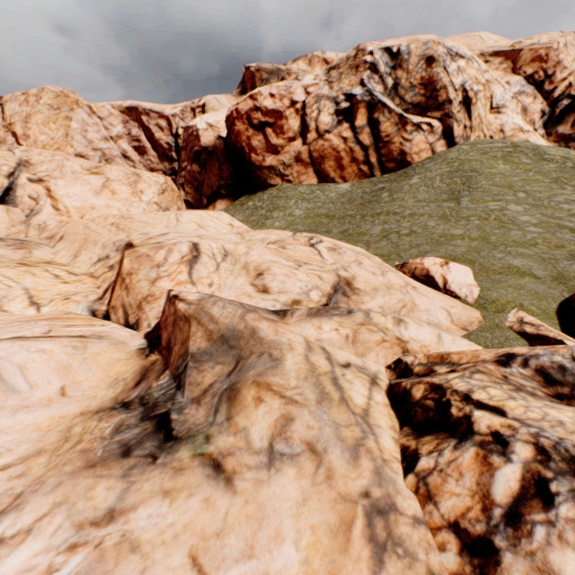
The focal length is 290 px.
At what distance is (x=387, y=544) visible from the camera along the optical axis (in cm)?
320

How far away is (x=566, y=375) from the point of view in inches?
191

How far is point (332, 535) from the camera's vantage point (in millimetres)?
3336

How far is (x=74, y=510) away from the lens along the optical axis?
389cm

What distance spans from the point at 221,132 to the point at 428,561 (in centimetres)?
4668

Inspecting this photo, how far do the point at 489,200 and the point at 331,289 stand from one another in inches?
659

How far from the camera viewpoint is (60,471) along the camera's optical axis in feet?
14.9

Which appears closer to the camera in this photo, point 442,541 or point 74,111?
point 442,541

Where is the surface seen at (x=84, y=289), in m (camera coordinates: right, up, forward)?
(-8.49, -0.09, 12.05)

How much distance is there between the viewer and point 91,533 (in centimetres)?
364

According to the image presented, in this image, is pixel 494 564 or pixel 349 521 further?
pixel 349 521

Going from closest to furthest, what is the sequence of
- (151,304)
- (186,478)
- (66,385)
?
1. (186,478)
2. (66,385)
3. (151,304)

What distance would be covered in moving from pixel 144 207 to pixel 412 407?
26.2 meters

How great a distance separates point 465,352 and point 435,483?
12.9ft

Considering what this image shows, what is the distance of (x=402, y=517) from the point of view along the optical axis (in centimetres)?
344

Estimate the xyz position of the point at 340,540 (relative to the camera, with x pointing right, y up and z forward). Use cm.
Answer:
(60, -289, 328)

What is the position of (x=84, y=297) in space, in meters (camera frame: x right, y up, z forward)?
(-8.13, -0.41, 11.48)

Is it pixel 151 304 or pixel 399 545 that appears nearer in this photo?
pixel 399 545

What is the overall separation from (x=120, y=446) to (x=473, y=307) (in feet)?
39.7

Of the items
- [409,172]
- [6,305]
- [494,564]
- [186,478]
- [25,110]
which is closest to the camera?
[494,564]

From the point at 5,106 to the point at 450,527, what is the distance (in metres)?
82.9

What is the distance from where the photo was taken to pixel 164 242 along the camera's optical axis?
12.2 m
